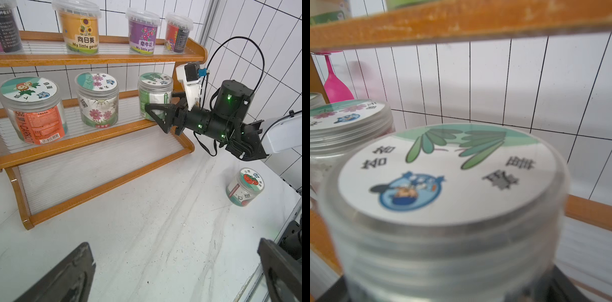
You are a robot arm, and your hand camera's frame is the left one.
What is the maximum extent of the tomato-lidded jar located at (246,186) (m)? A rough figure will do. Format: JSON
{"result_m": 0.12}
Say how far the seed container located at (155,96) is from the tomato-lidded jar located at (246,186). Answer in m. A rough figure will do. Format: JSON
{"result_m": 0.34}
